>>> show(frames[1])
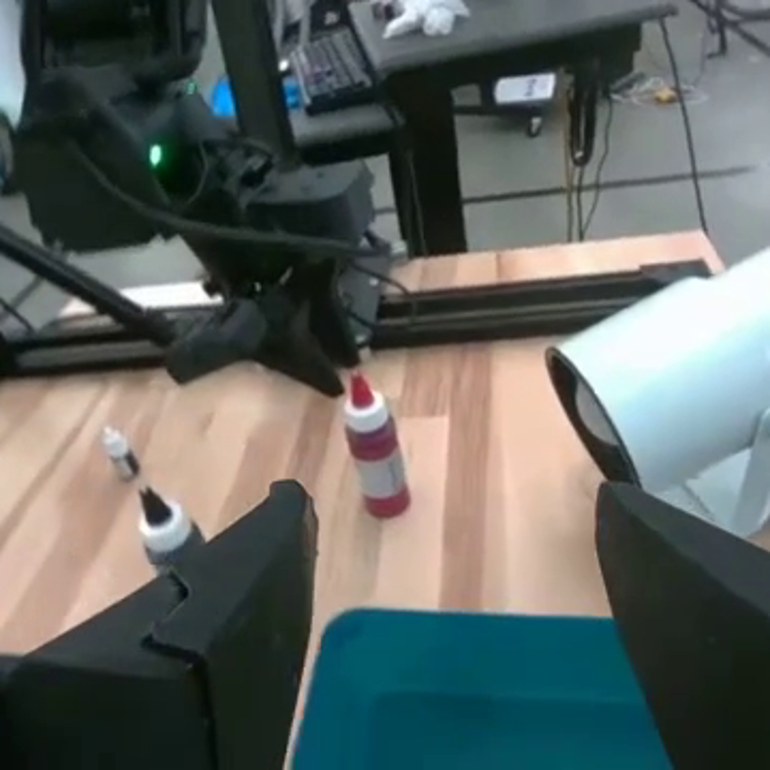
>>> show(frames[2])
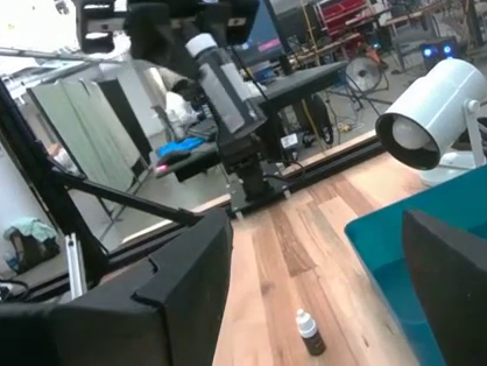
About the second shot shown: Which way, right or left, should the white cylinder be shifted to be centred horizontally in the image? left
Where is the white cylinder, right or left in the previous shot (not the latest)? right
